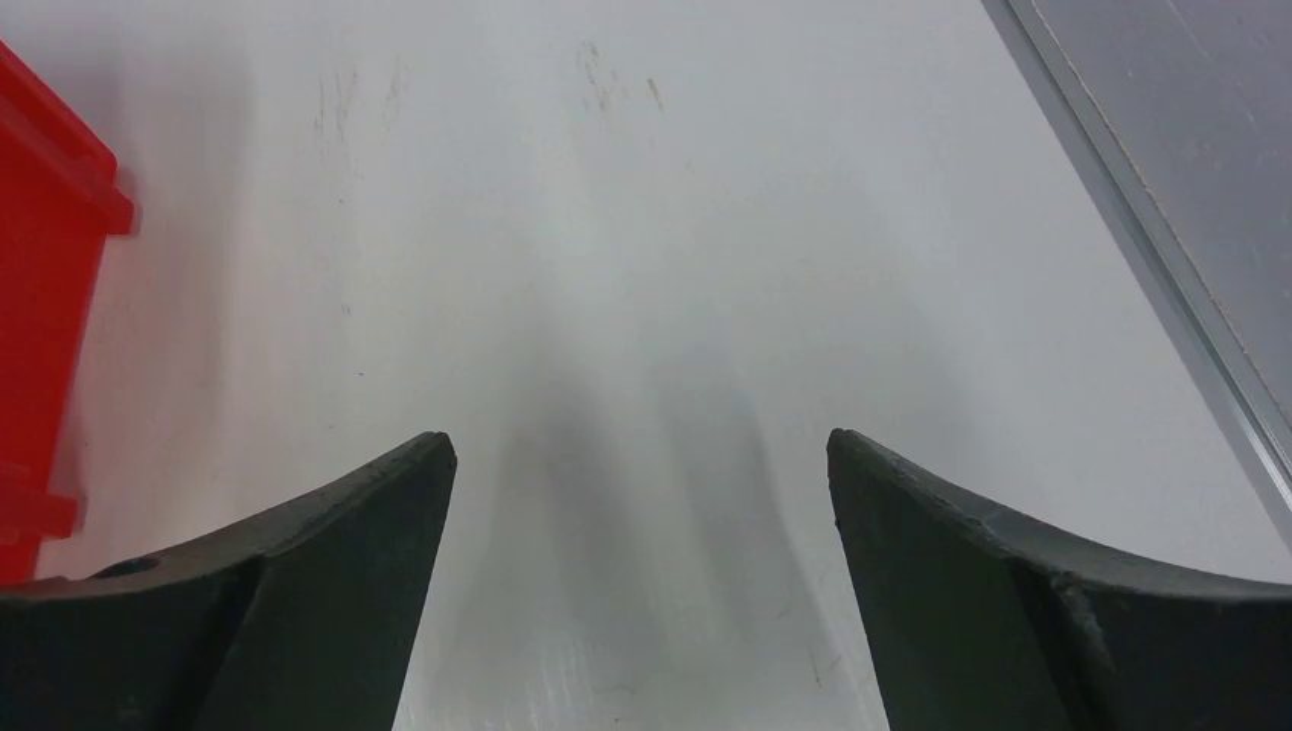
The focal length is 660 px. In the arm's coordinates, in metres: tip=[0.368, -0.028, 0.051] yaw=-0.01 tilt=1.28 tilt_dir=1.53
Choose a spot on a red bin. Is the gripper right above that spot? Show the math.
Red bin: pixel (46, 306)
Spot straight below the gripper: (621, 482)
Gap right in the picture ≈ -0.153 m
Gap up in the picture ≈ 0.039 m
Picture right, in the arm's axes = (cos(yaw), sin(yaw)) = (cos(-0.01), sin(-0.01)) = (1.000, -0.010)
Picture up, in the arm's axes = (-sin(yaw), cos(yaw)) = (0.010, 1.000)
Move = gap right × picture right + gap up × picture up = -0.153 × (1.000, -0.010) + 0.039 × (0.010, 1.000) = (-0.153, 0.041) m
New position = tip + move = (0.368, -0.028) + (-0.153, 0.041) = (0.215, 0.013) m
Length of the move = √((-0.153)² + 0.041²) = 0.158 m
Lined up (within 0.02 m)? 0.158 ≥ 0.02, so no
